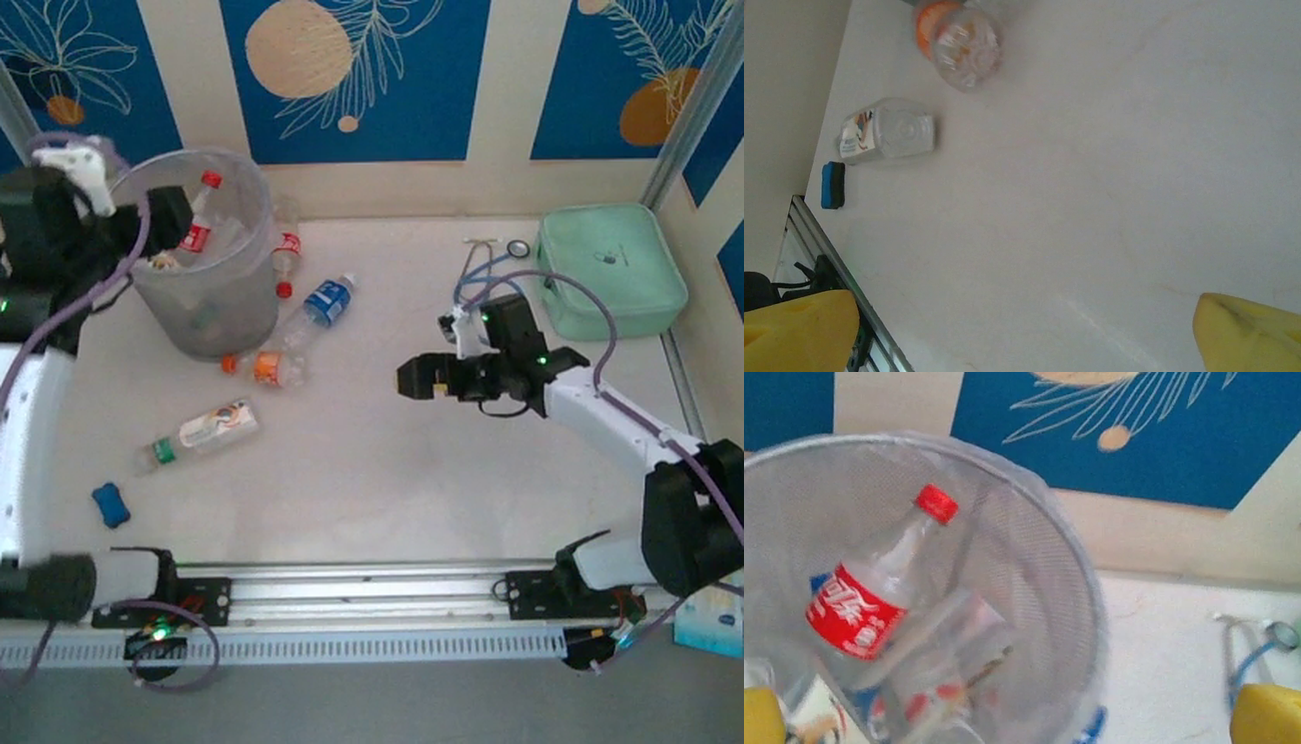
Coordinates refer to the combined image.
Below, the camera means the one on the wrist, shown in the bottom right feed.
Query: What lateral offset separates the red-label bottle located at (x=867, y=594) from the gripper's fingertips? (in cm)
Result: left 9.2 centimetres
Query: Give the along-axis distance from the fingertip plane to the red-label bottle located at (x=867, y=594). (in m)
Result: 0.208 metres
